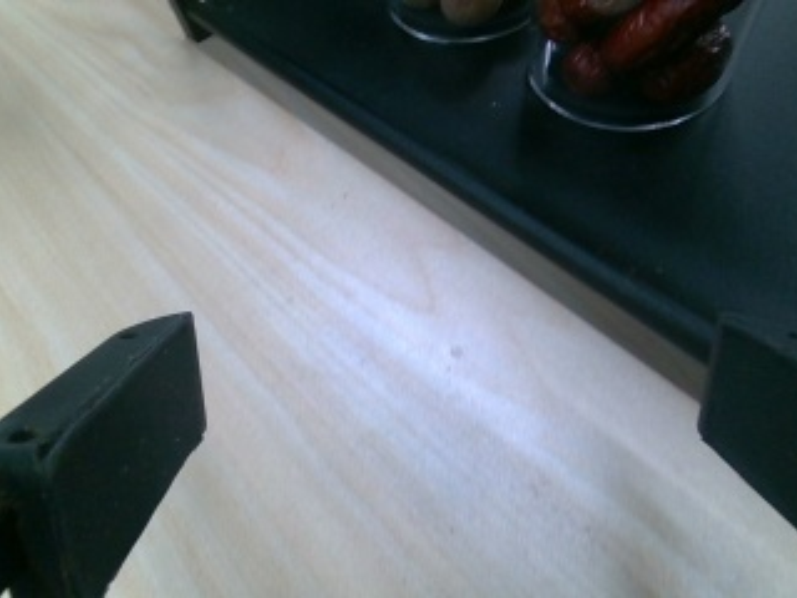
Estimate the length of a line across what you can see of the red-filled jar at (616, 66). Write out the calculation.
Physical span: about 6.0 cm
Edge pixels: (531, 66), (730, 66)
Span in the image = 730 - 531 = 199 px
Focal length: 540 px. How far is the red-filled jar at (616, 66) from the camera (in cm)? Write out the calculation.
Depth = focal length * physical span / span in the image = 540 * 6.0 / 199 = 16.3 cm
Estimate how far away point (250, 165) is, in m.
0.195
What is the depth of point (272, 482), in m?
0.133
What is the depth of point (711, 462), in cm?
12.3
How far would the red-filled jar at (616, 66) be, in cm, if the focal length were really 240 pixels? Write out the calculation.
Depth = focal length * physical span / span in the image = 240 * 6.0 / 199 = 7.2 cm
